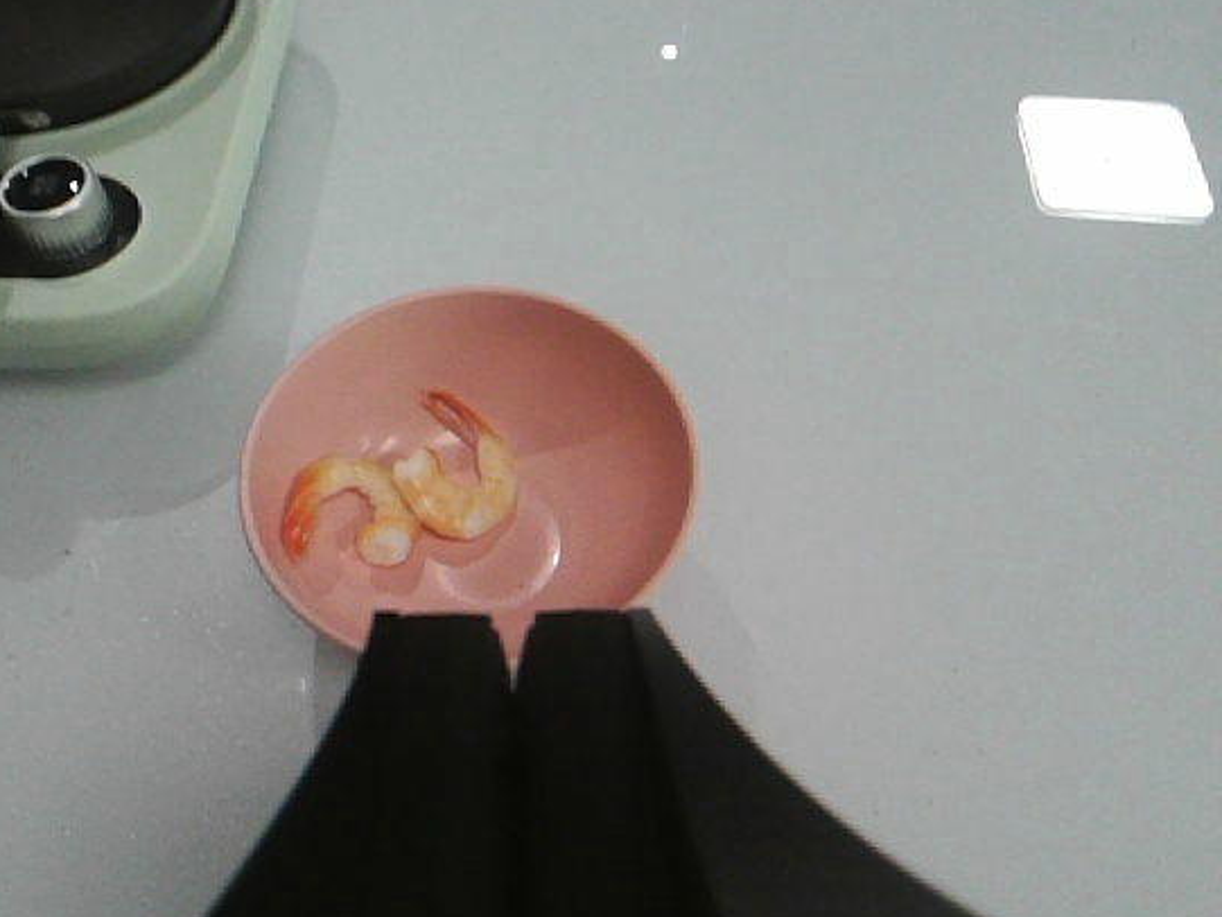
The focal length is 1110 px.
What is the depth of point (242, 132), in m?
0.421
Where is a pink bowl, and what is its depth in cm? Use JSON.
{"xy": [592, 416], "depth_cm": 37.0}
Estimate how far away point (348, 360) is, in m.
0.361
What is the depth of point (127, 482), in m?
0.396
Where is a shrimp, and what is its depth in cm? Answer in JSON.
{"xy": [457, 511], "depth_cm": 36.5}
